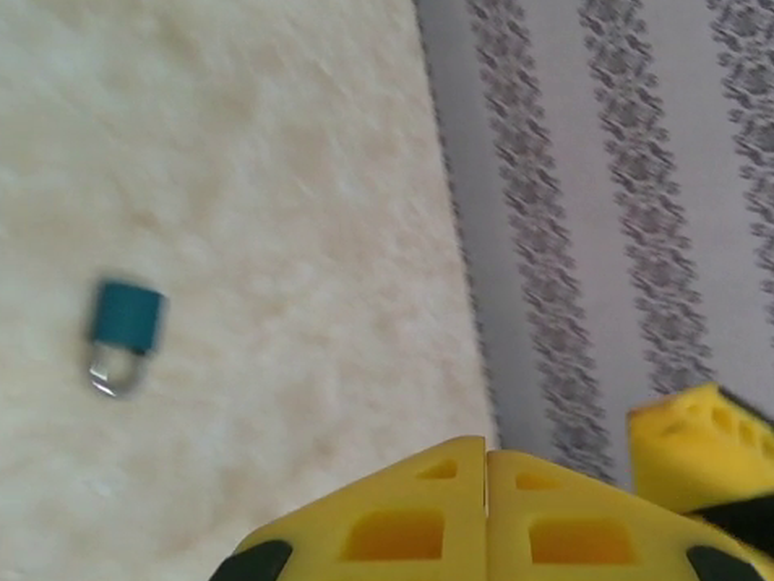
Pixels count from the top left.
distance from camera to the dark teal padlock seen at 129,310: 354 mm
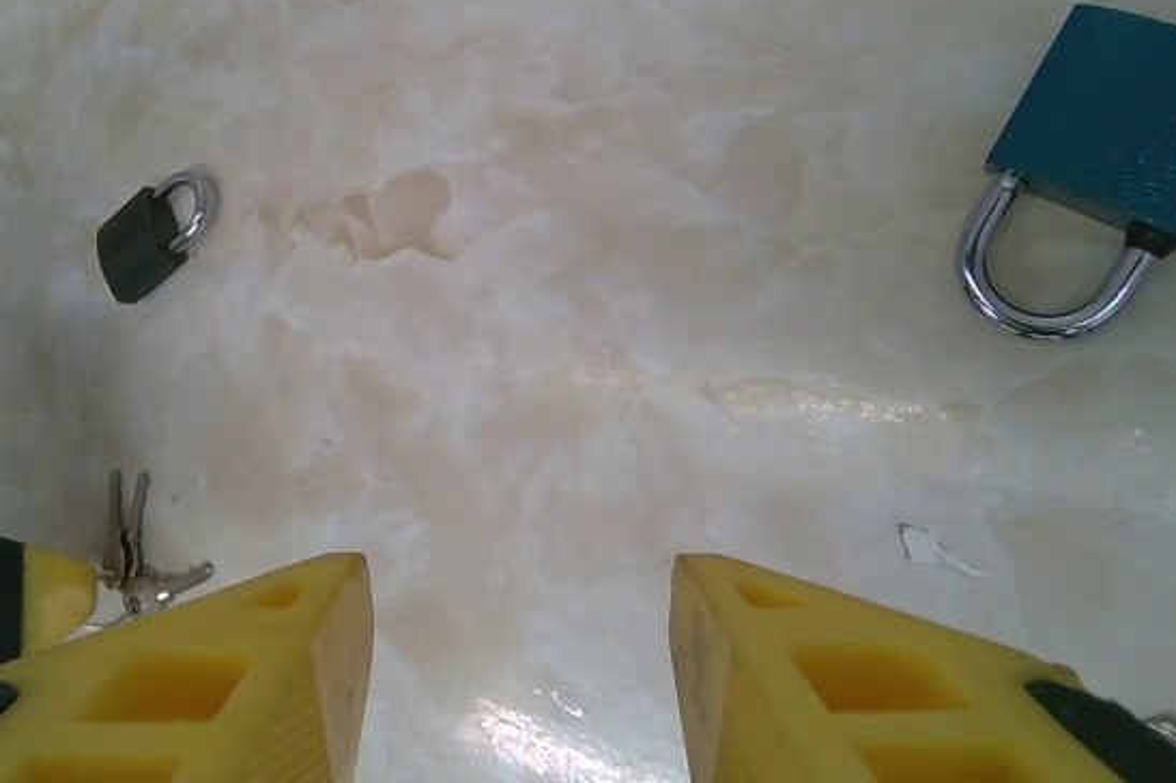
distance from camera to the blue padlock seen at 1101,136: 155 mm
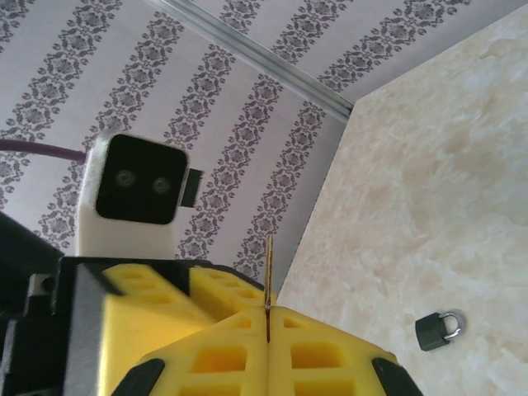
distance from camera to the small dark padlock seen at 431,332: 329 mm
